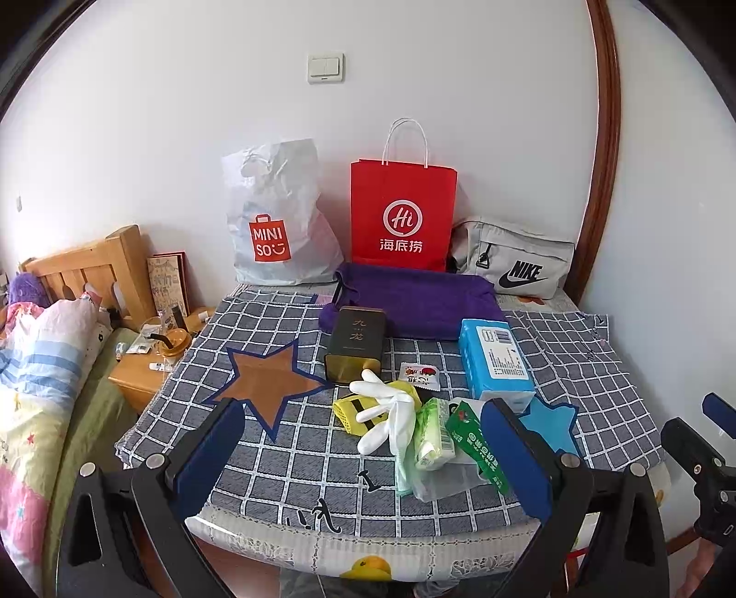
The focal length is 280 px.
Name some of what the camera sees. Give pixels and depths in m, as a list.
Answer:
- red paper bag (403, 216): 0.582 m
- blue tissue pack (494, 363): 0.374 m
- white glove (393, 411): 0.305 m
- yellow holder (347, 411): 0.340 m
- folded purple towel (413, 299): 0.600 m
- dark tin (357, 342): 0.396 m

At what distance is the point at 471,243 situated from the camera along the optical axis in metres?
0.623

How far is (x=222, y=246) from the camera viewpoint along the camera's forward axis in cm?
75.5

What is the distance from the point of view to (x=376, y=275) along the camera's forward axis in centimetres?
64.9

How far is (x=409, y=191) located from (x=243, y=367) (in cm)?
47.0

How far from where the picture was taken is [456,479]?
0.287 meters

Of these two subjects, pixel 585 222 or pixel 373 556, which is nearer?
pixel 373 556

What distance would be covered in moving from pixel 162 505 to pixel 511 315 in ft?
2.137

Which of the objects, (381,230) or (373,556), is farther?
(381,230)

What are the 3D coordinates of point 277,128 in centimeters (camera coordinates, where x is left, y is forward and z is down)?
(21.4, 56.5, -47.7)

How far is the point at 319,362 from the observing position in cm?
43.9

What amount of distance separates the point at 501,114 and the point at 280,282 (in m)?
0.706

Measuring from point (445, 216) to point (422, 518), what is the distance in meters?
0.561

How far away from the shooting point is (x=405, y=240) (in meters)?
0.615

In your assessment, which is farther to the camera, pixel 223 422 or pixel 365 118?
pixel 365 118

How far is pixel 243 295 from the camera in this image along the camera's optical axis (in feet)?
1.930

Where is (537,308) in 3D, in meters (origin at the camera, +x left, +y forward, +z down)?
(-0.430, 0.607, -0.026)

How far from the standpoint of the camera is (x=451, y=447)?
266 mm
